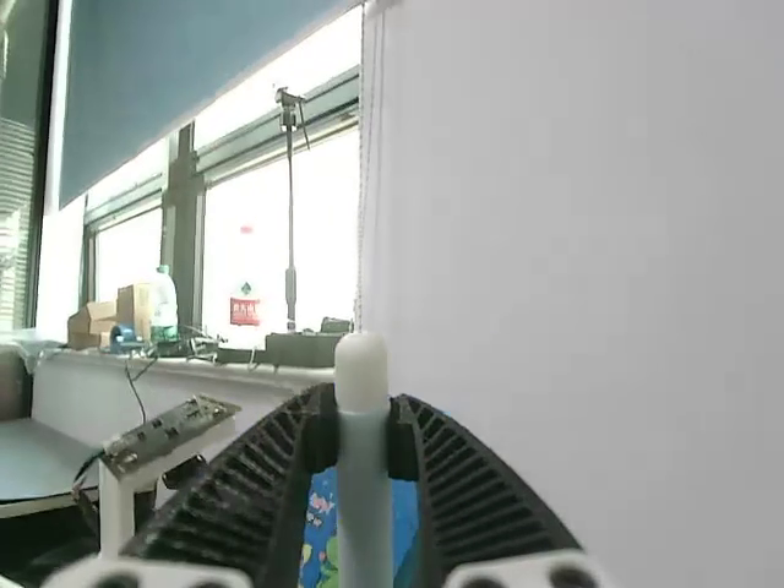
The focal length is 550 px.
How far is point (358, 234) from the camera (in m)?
0.767
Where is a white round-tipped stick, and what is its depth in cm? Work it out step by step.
Location: (364, 491)
Opposite edges: (337, 460), (386, 459)
Apparent span = sqrt((386 - 337)^2 + (460 - 459)^2) = 49 px
True span ≈ 1.1 cm
Depth = focal length * true span / apparent span = 550 * 1.1 / 49 = 12.3 cm
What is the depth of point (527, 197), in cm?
58.1
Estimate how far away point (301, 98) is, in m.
1.104
